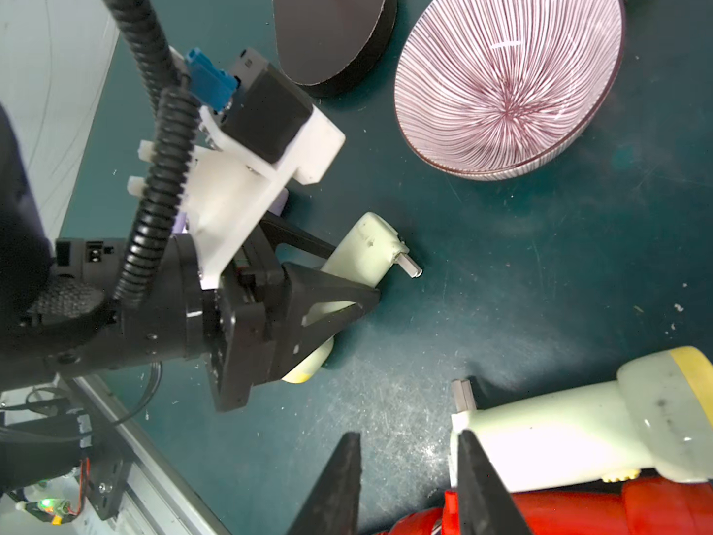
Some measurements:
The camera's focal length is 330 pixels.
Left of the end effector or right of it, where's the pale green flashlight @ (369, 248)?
Left.
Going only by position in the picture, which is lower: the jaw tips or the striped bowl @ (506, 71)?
The jaw tips.
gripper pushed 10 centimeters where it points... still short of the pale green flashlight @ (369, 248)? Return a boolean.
True
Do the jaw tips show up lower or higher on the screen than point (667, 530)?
Higher.
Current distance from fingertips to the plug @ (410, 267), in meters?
About 0.142 meters.
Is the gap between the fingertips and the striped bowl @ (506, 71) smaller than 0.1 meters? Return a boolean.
False
